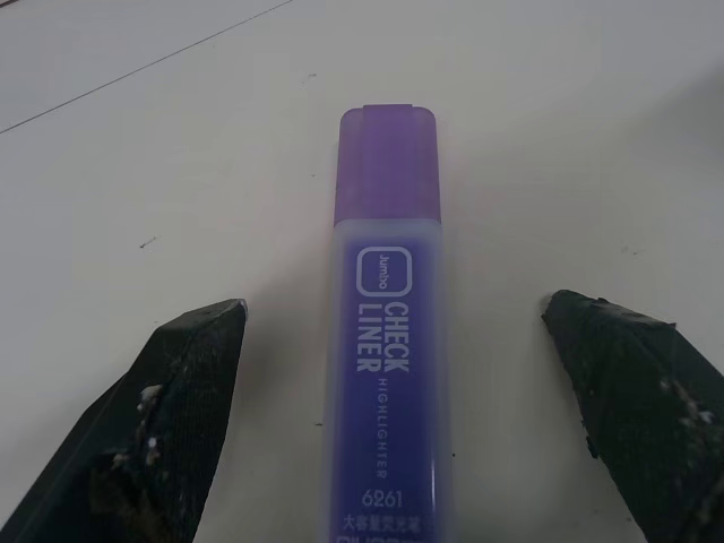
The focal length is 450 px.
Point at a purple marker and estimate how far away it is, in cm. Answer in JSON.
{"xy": [388, 453], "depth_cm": 8.0}
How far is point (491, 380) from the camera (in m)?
0.094
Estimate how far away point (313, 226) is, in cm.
11.2
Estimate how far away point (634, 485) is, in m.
0.070
